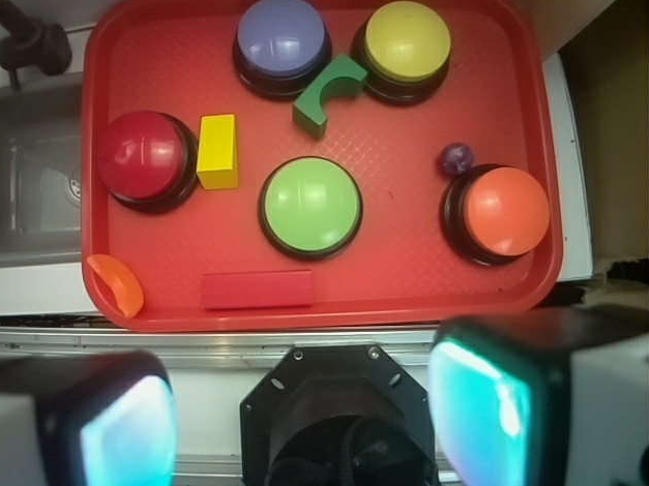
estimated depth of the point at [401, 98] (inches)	11.7
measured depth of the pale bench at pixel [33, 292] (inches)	11.1
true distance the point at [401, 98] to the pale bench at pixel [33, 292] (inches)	14.7
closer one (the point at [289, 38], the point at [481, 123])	point at [289, 38]
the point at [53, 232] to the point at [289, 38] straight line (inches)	10.6
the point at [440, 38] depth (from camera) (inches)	10.9
